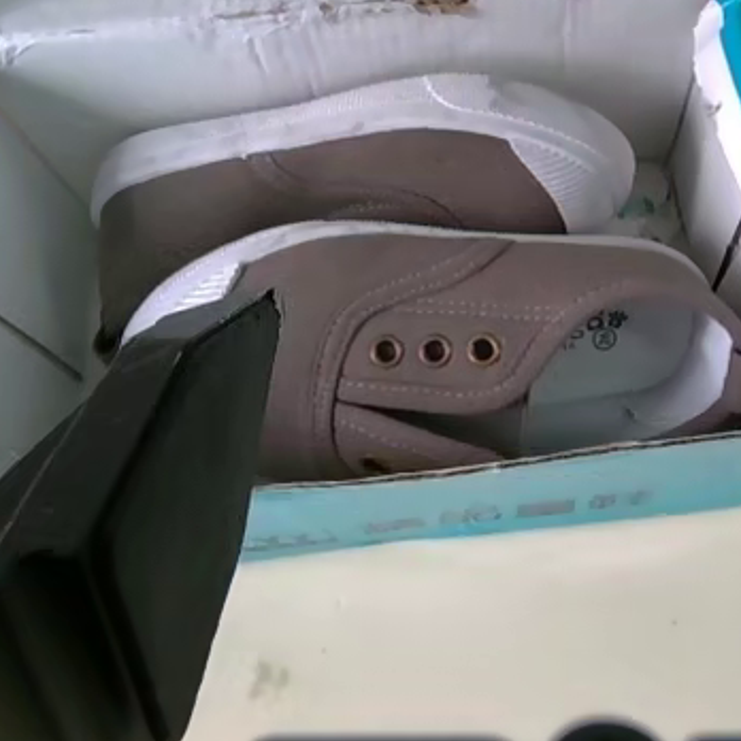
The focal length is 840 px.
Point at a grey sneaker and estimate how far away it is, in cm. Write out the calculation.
Pixel: (446, 150)
Endpoints: (101, 247), (610, 123)
Apparent span = √((610 - 101)² + (247 - 123)²) = 524 px
True span ≈ 14.3 cm
Depth = focal length · true span / apparent span = 840 · 14.3 / 524 = 22.9 cm
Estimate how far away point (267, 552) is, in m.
0.226
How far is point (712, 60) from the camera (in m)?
0.225
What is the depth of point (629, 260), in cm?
20.1
